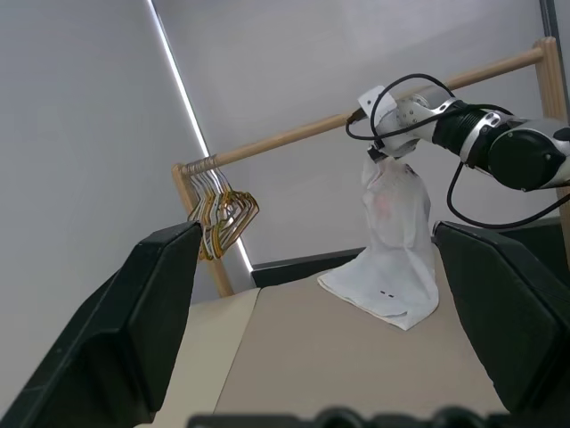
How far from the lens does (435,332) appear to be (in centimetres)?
47.1

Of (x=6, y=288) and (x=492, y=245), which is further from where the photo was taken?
(x=6, y=288)

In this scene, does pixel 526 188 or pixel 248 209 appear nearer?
pixel 526 188

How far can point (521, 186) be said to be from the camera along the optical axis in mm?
344

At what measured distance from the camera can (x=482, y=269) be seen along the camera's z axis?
3.24 inches

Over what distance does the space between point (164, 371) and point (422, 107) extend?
0.440 metres

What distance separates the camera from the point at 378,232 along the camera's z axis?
0.657 metres

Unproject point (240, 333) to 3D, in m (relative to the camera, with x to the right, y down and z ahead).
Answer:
(-0.083, 0.217, 0.645)

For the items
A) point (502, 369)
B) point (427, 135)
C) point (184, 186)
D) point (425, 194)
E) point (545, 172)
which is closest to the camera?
point (502, 369)

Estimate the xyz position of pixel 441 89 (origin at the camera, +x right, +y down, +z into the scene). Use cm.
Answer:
(19.7, -15.8, 44.1)

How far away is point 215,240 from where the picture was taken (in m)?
0.701

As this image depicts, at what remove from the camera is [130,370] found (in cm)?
6.6

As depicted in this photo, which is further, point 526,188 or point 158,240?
point 526,188

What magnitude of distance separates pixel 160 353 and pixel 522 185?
37.9 cm

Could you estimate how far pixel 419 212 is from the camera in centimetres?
58.9

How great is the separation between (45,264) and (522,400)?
821 millimetres

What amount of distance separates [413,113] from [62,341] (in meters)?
0.463

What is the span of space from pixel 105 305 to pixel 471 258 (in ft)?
0.274

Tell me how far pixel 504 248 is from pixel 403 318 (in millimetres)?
485

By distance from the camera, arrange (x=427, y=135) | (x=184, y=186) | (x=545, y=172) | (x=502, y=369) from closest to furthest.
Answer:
(x=502, y=369) < (x=545, y=172) < (x=427, y=135) < (x=184, y=186)

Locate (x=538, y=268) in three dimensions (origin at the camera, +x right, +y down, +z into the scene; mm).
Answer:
(51, 11, 69)

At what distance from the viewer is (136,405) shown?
0.070 meters

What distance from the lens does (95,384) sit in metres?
0.061
